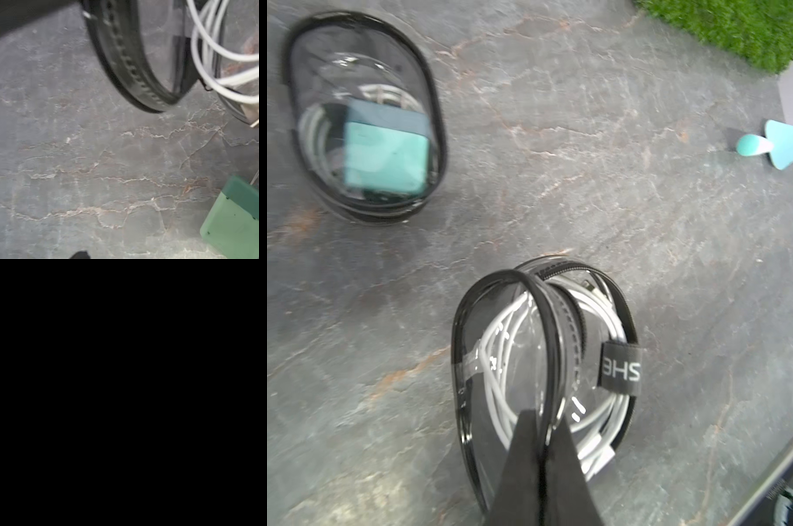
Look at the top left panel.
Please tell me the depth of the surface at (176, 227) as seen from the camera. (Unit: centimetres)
About 17.4 centimetres.
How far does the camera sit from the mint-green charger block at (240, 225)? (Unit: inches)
About 4.9 inches.
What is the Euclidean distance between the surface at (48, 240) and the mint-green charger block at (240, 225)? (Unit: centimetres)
About 19.5 centimetres.
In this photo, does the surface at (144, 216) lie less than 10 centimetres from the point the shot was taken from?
No.
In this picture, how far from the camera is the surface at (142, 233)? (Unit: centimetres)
About 19.0 centimetres.
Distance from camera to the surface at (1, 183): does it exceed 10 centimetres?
Yes.
